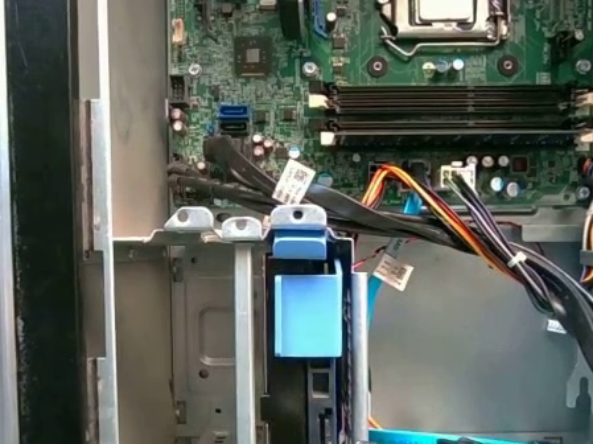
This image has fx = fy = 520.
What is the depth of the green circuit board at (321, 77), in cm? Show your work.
True size ≈ 23.9 cm
Edges: (176, 77), (592, 77)
Size in the image = 592 - 176 = 416 px
Distance = focal length × true size / size in the image = 520 × 23.9 / 416 = 29.9 cm
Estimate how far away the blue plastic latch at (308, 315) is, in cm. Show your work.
True size ≈ 2.6 cm
Edges: (308, 275), (308, 357)
Size in the image = 357 - 275 = 82 px
Distance = focal length × true size / size in the image = 520 × 2.6 / 82 = 16.5 cm
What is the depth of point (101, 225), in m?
0.153
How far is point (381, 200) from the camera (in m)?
0.275
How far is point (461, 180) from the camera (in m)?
0.270
